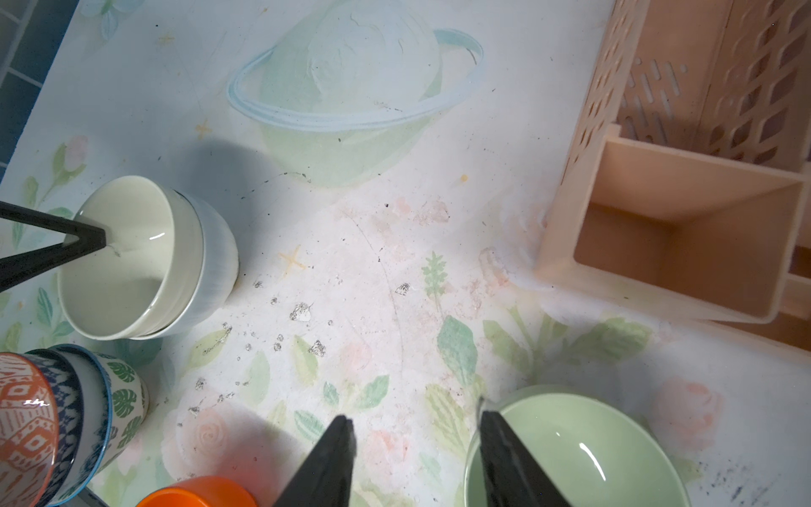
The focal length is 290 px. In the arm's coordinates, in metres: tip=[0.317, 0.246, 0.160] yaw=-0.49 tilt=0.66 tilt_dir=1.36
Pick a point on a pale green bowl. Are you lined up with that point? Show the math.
Pale green bowl: at (579, 448)
Going straight down, the gripper lands at: (446, 357)
Offset right in the image ≈ 0.097 m
Offset up in the image ≈ -0.056 m
Image right, in the arm's axes = (cos(yaw), sin(yaw)) = (cos(-0.49), sin(-0.49)) = (0.882, -0.471)
Image up, in the arm's axes = (-sin(yaw), cos(yaw)) = (0.471, 0.882)
Move = offset right × image right + offset up × image up = 0.097 × (0.882, -0.471) + (-0.056) × (0.471, 0.882) = (0.059, -0.095) m
Target = tip + move = (0.317, 0.246) + (0.059, -0.095) = (0.376, 0.151) m
Length of the move = √(0.059² + (-0.095)²) = 0.112 m
Lined up (within 0.02 m)? 0.112 ≥ 0.02, so no
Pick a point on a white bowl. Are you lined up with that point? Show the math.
White bowl: at (215, 263)
Going straight down, the gripper lands at: (446, 357)
Offset right in the image ≈ -0.183 m
Offset up in the image ≈ 0.070 m
Image right, in the arm's axes = (cos(yaw), sin(yaw)) = (cos(-0.49), sin(-0.49)) = (0.882, -0.471)
Image up, in the arm's axes = (-sin(yaw), cos(yaw)) = (0.471, 0.882)
Move = offset right × image right + offset up × image up = -0.183 × (0.882, -0.471) + 0.070 × (0.471, 0.882) = (-0.128, 0.148) m
Target = tip + move = (0.317, 0.246) + (-0.128, 0.148) = (0.189, 0.394) m
Length of the move = √((-0.128)² + 0.148²) = 0.196 m
Lined up (within 0.02 m)? 0.196 ≥ 0.02, so no
